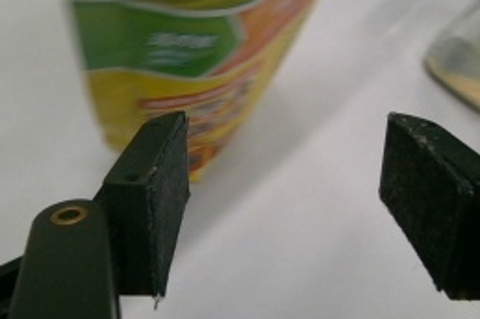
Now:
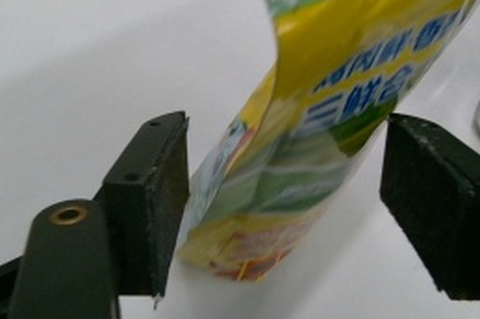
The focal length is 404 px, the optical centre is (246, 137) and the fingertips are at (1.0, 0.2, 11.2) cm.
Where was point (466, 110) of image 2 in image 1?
[418, 48]
